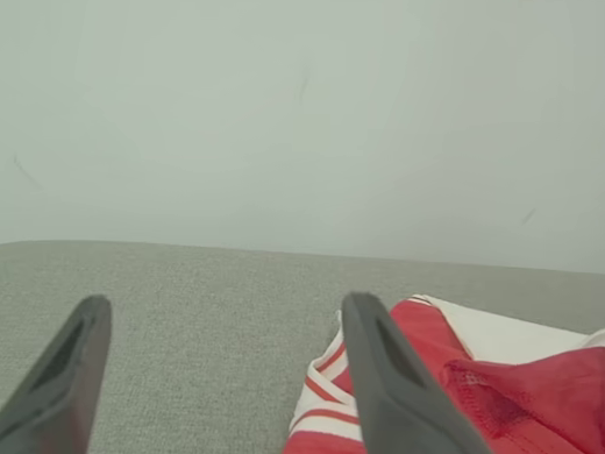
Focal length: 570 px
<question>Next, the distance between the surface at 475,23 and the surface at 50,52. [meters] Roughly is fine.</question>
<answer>0.44 m</answer>
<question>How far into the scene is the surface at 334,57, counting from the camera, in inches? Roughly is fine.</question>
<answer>24 in</answer>
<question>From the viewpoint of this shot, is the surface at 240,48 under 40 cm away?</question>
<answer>no</answer>
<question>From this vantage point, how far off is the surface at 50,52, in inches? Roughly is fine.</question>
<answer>23 in</answer>
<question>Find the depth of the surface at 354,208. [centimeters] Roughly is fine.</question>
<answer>66 cm</answer>
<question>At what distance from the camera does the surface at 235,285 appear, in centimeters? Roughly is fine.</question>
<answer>42 cm</answer>
